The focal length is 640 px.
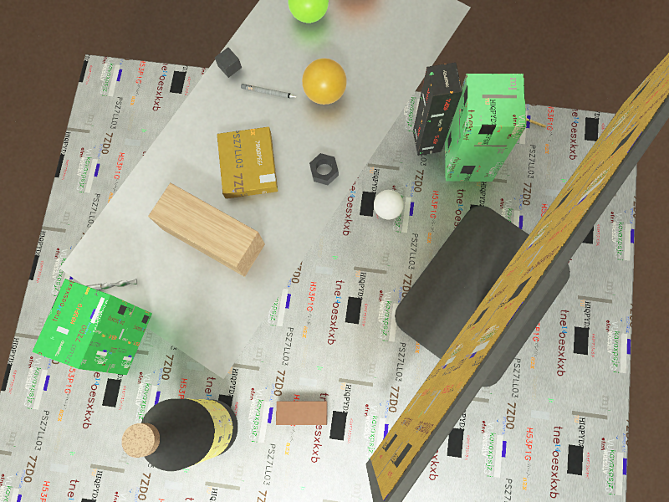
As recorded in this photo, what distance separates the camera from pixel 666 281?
1.693 meters

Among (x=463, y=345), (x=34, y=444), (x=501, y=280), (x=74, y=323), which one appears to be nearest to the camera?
(x=463, y=345)

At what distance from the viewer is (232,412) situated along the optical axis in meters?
0.868

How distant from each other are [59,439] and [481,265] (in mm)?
631

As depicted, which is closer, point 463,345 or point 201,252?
point 463,345

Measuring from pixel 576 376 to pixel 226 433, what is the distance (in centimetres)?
47.6

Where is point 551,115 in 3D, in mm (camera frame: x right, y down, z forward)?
(328, -205, 963)

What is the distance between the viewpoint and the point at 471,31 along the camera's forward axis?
1.882 metres

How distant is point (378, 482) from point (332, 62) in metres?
0.634

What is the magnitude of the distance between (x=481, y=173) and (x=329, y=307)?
0.945ft

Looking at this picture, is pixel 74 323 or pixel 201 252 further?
pixel 201 252

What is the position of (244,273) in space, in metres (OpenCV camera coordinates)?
(-0.128, 0.031, 0.905)

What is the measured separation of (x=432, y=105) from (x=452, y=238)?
0.209m

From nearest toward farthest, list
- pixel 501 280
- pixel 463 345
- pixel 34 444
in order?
pixel 463 345 < pixel 501 280 < pixel 34 444

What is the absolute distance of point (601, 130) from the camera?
3.134ft

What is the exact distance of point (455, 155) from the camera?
2.797 ft

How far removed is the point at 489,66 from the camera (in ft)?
6.083

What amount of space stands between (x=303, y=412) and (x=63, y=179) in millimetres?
502

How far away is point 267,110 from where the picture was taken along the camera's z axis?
979 mm

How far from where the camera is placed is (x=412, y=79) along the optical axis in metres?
0.983

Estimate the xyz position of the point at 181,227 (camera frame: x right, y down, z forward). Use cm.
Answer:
(-20.7, -3.2, 86.5)

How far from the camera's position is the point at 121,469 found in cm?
86.2
